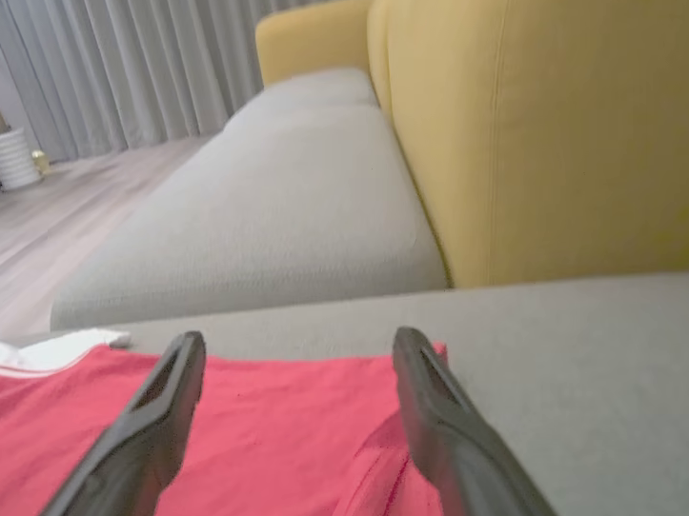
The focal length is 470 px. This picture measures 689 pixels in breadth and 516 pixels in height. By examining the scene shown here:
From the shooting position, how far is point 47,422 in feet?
0.999

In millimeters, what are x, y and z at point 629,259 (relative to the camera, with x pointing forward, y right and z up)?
(505, 286, -3)

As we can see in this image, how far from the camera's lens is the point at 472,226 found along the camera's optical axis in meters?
0.551

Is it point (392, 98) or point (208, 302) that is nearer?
point (208, 302)

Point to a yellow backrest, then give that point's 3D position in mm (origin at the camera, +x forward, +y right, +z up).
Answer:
(588,118), at (451, 214, 122)

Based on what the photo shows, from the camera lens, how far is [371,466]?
235 millimetres

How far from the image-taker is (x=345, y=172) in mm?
852

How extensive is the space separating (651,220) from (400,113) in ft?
2.354

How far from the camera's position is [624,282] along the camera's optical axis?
42.5 cm

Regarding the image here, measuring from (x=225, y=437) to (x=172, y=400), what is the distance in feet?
0.681

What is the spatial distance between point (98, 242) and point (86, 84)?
2.397 metres

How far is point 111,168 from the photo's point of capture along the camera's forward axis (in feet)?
10.410

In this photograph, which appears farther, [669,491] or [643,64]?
[643,64]

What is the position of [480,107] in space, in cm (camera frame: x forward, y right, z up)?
(48.8, 13.0, 14.5)

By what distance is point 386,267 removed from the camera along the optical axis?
0.590m

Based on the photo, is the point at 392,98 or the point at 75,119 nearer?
the point at 392,98

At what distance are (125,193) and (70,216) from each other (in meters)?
0.320

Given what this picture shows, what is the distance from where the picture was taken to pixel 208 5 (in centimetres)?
339.6
